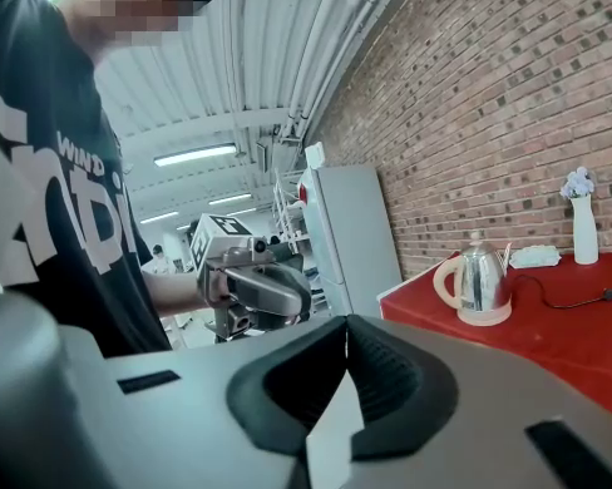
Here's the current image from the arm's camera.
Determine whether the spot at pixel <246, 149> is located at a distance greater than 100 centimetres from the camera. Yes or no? Yes
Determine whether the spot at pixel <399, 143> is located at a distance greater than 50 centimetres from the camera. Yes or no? Yes
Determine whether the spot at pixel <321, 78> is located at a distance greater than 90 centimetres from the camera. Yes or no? Yes
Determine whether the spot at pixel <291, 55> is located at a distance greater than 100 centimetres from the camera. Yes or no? Yes
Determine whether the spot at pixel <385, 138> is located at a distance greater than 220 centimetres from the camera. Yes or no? No
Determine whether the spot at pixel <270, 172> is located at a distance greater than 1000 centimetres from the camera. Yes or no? No
